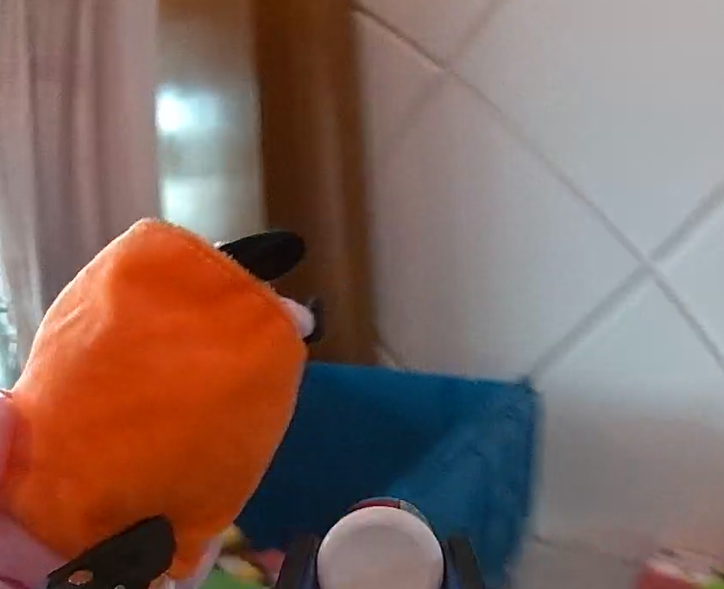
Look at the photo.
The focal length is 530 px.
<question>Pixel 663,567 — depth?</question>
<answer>I'd say 0.554 m.</answer>
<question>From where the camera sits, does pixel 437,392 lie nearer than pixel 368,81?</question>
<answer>Yep.</answer>
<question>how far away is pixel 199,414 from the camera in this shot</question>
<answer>It's 0.138 m away.</answer>
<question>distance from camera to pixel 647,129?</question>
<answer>Close to 0.601 m.</answer>
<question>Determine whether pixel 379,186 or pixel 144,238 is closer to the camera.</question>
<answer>The nearer one is pixel 144,238.</answer>
